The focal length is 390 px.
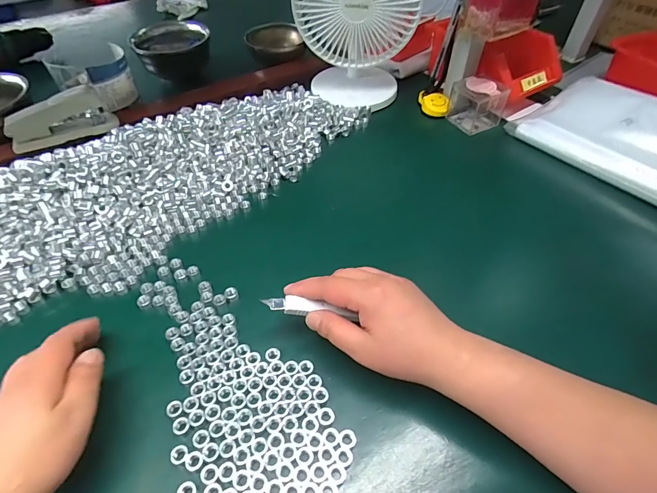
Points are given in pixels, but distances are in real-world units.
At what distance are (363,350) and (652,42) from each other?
0.84 m

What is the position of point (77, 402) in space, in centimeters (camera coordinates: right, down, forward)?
(-16.5, 10.3, 25.5)

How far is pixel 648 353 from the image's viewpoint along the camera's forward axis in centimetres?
46.2

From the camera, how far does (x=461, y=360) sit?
270mm

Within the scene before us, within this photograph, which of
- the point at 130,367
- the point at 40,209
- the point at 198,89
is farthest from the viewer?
the point at 198,89

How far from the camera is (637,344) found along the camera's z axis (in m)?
0.48

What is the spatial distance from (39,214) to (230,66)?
72.3 centimetres

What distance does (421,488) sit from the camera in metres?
0.27

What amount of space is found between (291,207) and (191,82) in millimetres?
361

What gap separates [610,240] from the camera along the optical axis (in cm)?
47.0

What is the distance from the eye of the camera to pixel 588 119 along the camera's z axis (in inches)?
20.61

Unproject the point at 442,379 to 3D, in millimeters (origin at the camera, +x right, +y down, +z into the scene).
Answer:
(79, 91, 267)

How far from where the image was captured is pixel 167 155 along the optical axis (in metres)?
0.47

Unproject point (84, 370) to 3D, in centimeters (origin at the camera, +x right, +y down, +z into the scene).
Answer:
(-17.3, 8.8, 27.4)

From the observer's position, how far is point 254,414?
29.4 centimetres

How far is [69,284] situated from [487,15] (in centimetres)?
55.5

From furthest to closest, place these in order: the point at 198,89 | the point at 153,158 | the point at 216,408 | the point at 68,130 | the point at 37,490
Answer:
the point at 198,89
the point at 68,130
the point at 153,158
the point at 216,408
the point at 37,490

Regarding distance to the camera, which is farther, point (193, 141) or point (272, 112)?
point (272, 112)

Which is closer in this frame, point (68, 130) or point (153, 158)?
point (153, 158)

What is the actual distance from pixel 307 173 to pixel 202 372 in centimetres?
29.1

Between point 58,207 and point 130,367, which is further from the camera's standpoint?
point 58,207

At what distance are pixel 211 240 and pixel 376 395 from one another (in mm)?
252

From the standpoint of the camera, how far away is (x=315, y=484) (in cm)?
26.3
